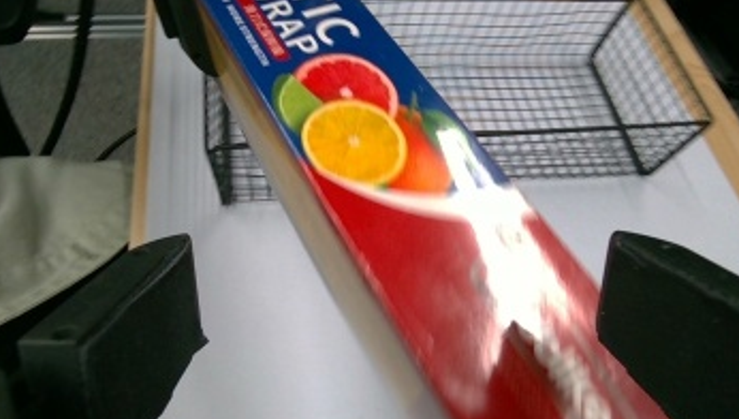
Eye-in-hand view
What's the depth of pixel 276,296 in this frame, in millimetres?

about 327 millimetres

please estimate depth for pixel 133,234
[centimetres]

about 35.2 centimetres

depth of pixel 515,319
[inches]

about 4.6 inches

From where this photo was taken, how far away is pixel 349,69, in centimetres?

about 15.0 centimetres

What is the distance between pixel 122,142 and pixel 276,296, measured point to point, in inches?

about 39.7 inches

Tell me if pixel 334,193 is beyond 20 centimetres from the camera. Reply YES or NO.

NO

